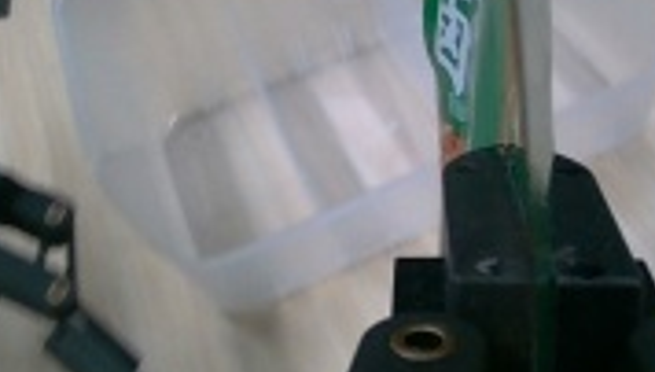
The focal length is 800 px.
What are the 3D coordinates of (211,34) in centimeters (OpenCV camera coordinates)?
(-5.4, -7.3, 39.1)

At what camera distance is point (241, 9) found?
0.386 metres

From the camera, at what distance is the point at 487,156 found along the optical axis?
4.25 inches

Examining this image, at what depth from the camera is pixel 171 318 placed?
13.60 inches

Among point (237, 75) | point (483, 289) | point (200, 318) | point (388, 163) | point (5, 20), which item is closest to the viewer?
point (483, 289)

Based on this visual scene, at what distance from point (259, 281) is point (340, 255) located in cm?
3.4

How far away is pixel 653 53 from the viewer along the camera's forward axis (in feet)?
1.095

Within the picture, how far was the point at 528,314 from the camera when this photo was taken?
74 millimetres

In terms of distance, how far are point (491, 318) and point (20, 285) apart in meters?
0.178

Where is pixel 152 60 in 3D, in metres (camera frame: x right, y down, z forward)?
(-0.081, -0.060, 0.389)

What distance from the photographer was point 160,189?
0.375 meters

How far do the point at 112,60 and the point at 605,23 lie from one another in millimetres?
230

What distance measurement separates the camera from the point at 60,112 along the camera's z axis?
1.434 ft

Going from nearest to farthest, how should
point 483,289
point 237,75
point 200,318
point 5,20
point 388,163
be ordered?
1. point 483,289
2. point 200,318
3. point 388,163
4. point 237,75
5. point 5,20

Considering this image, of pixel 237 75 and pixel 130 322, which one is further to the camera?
pixel 237 75

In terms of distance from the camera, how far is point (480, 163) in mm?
105

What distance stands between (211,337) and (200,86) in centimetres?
13.3

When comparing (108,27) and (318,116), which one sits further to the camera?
(318,116)

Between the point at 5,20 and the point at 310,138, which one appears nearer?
the point at 310,138

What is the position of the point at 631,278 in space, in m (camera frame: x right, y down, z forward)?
(0.028, 0.009, 0.071)

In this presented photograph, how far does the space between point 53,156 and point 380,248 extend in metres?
0.182

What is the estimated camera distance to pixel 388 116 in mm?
392

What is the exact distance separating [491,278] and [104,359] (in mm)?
169
